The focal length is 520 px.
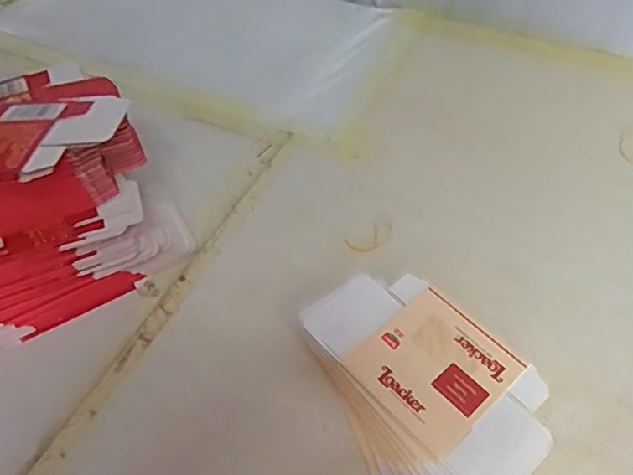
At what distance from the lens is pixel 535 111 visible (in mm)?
567

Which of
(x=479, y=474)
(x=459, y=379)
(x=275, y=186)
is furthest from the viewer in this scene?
(x=275, y=186)

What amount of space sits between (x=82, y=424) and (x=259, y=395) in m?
0.135

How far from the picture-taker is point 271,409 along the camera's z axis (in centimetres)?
40.3

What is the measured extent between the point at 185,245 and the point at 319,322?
0.170 metres

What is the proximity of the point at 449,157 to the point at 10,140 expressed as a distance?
15.01 inches

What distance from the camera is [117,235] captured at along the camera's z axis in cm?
46.7

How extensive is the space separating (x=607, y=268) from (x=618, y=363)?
93 mm

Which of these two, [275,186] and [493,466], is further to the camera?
[275,186]

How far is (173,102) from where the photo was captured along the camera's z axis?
64.8 centimetres

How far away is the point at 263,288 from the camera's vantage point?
46.7 centimetres

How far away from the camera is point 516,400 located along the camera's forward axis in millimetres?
350

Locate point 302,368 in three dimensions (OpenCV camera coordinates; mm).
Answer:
(-10, 104, 413)

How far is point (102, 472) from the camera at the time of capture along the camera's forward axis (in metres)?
0.398

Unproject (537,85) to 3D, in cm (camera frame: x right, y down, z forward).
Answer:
(25.8, -17.7, 59.3)

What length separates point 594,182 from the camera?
50.1cm

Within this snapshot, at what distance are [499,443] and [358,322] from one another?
138 mm

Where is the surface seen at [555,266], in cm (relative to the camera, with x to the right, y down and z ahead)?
(21.4, 2.6, 44.3)

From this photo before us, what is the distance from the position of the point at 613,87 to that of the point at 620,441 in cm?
41.1

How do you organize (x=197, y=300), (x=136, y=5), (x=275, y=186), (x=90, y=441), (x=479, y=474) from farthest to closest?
1. (x=136, y=5)
2. (x=275, y=186)
3. (x=197, y=300)
4. (x=90, y=441)
5. (x=479, y=474)

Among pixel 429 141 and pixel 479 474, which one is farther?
pixel 429 141

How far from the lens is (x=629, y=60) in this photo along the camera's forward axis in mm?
598

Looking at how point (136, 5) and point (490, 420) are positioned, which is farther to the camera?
point (136, 5)
